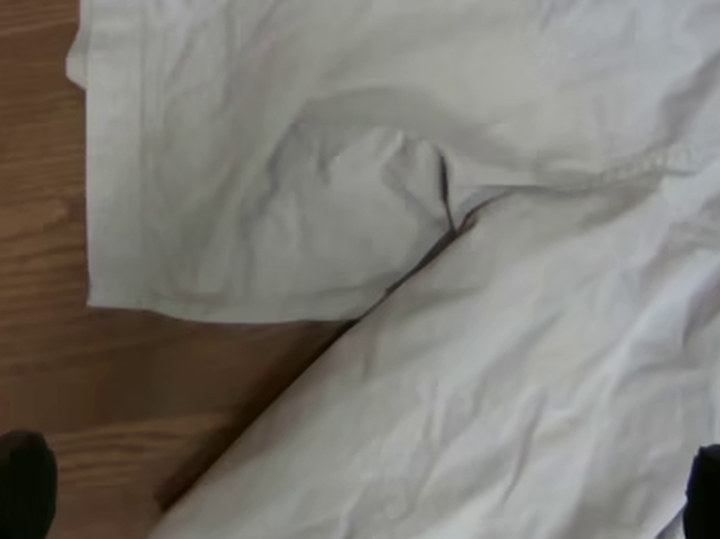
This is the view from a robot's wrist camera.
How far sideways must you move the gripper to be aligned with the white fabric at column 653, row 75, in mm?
Right: 153 mm.
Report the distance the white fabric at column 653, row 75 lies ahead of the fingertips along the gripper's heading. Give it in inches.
11.7 in.
